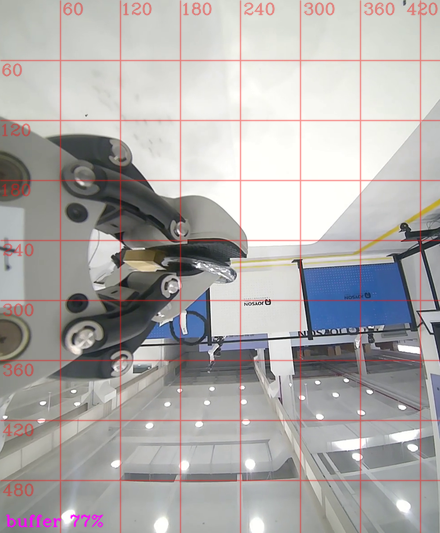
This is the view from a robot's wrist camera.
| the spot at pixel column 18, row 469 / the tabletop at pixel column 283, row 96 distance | 19 feet. |
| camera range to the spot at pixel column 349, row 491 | 9 feet. |
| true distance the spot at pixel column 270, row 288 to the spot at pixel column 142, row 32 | 10 feet. |
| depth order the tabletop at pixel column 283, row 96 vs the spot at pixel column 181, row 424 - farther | The spot at pixel column 181, row 424. |
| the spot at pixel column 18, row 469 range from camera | 11 feet. |
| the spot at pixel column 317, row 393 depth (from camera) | 17 feet. |
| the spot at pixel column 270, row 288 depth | 10 feet. |
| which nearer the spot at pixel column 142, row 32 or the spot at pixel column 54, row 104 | The spot at pixel column 142, row 32. |
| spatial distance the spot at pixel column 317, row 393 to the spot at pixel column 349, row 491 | 8 feet. |
